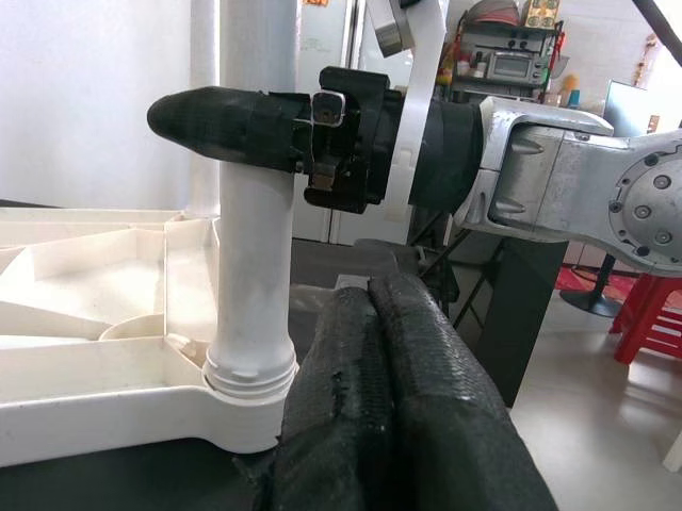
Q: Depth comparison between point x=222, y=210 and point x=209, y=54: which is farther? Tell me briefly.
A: Given point x=222, y=210 and point x=209, y=54, the farther one from the lens is point x=209, y=54.
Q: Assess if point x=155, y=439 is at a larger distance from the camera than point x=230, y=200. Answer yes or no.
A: Yes.
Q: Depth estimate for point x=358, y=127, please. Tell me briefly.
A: Point x=358, y=127 appears at a camera distance of 7.5 inches.
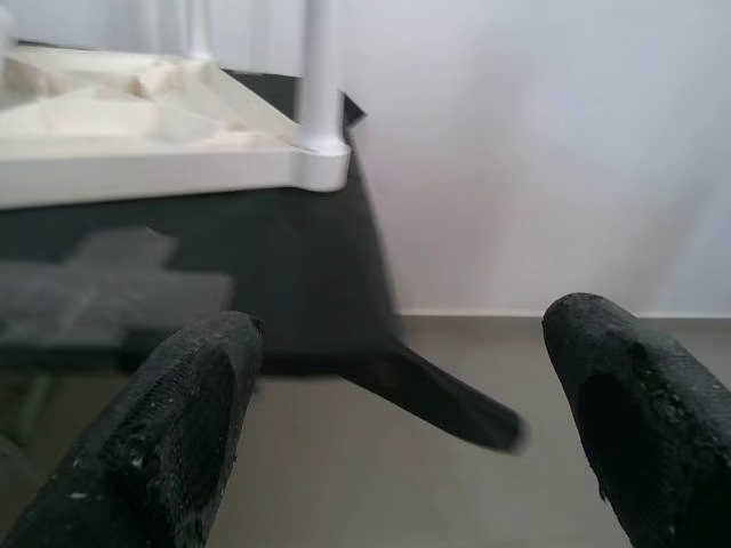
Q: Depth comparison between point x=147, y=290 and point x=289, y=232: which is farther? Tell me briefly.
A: Given point x=147, y=290 and point x=289, y=232, the farther one from the lens is point x=289, y=232.
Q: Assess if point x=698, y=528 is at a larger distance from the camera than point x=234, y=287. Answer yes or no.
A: No.
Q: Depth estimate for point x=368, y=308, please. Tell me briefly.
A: Point x=368, y=308 appears at a camera distance of 11.0 inches.
